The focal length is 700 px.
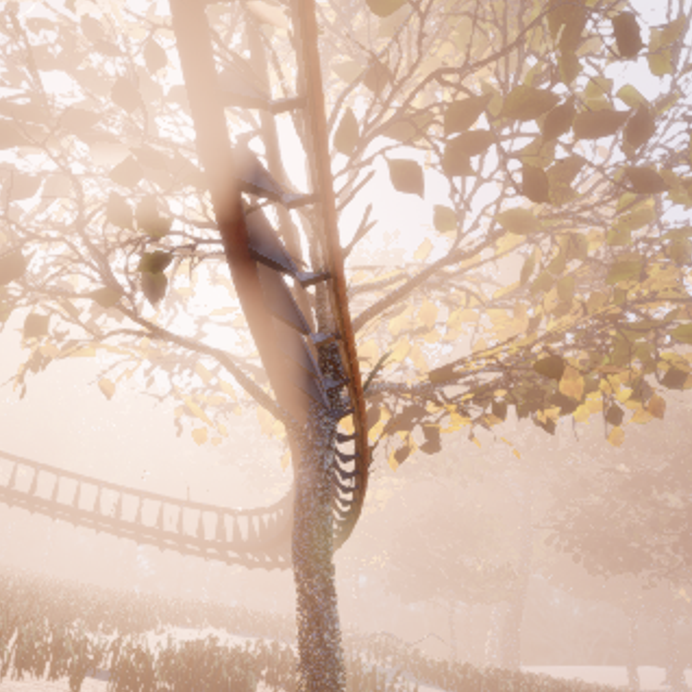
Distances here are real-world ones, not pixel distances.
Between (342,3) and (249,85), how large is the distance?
7.25m

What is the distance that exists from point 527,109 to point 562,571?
71.0 meters

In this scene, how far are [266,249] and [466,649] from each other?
7123 cm

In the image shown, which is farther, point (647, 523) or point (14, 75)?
point (647, 523)

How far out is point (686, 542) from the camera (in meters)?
43.2

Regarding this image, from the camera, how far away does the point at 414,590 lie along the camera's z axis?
5176 centimetres

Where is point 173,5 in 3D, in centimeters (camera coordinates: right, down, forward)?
(-174, -326, 723)

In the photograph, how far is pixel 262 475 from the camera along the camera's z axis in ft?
164

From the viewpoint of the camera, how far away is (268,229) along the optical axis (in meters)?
8.95

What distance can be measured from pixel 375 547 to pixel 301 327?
67.8 m

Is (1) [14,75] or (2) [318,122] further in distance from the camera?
(1) [14,75]

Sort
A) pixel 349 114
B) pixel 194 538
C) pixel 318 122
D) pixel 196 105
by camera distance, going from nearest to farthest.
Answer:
pixel 318 122 < pixel 196 105 < pixel 349 114 < pixel 194 538

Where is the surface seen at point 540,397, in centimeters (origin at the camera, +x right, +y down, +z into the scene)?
(392, 116, 1469)

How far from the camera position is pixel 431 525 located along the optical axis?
52.7m

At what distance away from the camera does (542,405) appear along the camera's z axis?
48.5 feet

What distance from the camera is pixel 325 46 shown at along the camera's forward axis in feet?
47.3

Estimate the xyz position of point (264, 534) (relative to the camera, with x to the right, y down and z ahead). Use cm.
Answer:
(-291, 669, 2354)

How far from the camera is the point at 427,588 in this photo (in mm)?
50383

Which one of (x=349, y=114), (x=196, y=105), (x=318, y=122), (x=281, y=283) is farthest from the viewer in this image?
(x=281, y=283)

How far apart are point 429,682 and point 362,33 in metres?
27.0

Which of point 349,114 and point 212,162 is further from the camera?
point 349,114

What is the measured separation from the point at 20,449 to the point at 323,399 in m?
63.9

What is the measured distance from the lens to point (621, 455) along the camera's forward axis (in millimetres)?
49506
